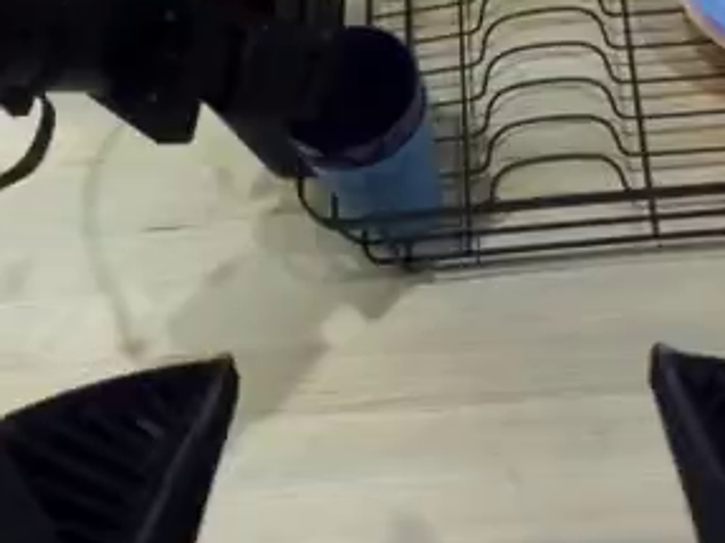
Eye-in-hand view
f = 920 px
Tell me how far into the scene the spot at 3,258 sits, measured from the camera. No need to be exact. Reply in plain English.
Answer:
The spot at 3,258 lies at roughly 643mm from the camera.
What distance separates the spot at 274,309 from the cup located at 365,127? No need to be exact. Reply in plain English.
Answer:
The distance separating the spot at 274,309 and the cup located at 365,127 is roughly 158mm.
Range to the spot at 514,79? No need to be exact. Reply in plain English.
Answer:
Measured from the camera, the spot at 514,79 is 610mm away.
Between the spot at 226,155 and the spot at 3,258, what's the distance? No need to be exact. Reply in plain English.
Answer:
In the real scene, the spot at 226,155 and the spot at 3,258 are separated by 165mm, point to point.
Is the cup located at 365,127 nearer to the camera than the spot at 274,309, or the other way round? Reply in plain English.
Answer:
When the spot at 274,309 and the cup located at 365,127 are compared by distance to the camera, the closer is the cup located at 365,127.
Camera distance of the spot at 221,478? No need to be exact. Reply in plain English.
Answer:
The image puts the spot at 221,478 at a depth of 538mm.
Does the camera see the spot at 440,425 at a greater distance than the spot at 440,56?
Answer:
no
